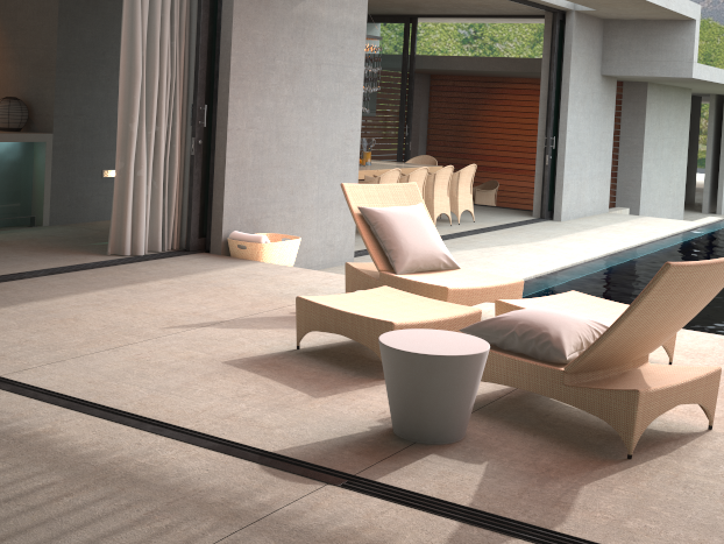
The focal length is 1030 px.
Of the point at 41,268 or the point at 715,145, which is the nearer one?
the point at 41,268

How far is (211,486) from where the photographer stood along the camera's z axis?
374 cm

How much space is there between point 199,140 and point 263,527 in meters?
5.81

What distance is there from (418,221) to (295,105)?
295 centimetres

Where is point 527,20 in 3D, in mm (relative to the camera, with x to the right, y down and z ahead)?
(2911, -4390, 17636)

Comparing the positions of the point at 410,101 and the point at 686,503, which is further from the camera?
the point at 410,101

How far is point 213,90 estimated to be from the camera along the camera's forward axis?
29.2ft

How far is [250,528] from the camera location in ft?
11.2

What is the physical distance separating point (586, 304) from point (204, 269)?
3.31 m

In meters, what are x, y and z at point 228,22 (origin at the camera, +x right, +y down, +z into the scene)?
(-1.15, -2.13, 8.66)

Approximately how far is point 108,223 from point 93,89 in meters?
1.37

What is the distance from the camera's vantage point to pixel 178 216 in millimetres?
8971

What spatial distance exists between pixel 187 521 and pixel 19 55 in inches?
307

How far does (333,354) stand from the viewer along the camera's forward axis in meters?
5.76

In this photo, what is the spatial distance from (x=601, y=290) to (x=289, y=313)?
4.34 meters

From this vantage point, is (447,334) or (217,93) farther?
(217,93)

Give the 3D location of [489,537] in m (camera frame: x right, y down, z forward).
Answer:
(0.41, 0.85, 3.45)

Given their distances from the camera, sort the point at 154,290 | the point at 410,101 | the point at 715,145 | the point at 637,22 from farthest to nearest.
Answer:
the point at 715,145 > the point at 410,101 > the point at 637,22 > the point at 154,290

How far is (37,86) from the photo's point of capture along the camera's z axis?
9965 mm

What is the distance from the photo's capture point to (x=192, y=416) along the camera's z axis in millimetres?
4565

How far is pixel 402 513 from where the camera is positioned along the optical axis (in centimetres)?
360

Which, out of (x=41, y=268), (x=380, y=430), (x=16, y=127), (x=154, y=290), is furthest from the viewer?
(x=16, y=127)

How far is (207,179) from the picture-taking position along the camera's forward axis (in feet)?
29.6
